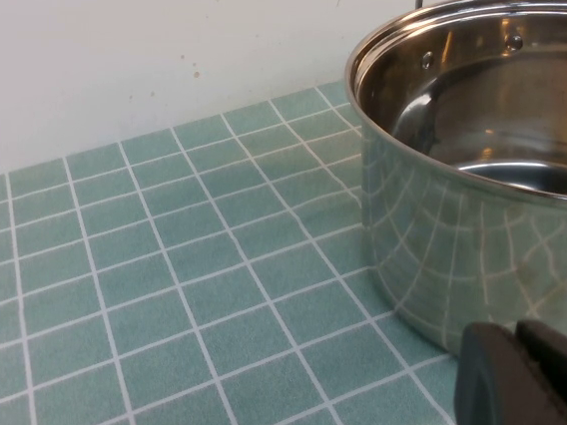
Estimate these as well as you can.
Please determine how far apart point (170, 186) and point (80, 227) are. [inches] A string stretched from point (170, 186) to point (80, 227) would measure 3.3 in.
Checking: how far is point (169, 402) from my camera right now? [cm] Point (169, 402) sits 34.1 cm from the camera.
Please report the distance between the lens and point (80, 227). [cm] From the viewpoint of this photo, point (80, 227) is 47.6 cm away.
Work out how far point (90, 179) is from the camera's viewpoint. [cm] Measured from the camera, point (90, 179) is 53.2 cm away.
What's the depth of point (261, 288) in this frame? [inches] The distance between the lens and point (261, 288) is 16.1 in.
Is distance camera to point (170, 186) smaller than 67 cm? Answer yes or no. yes
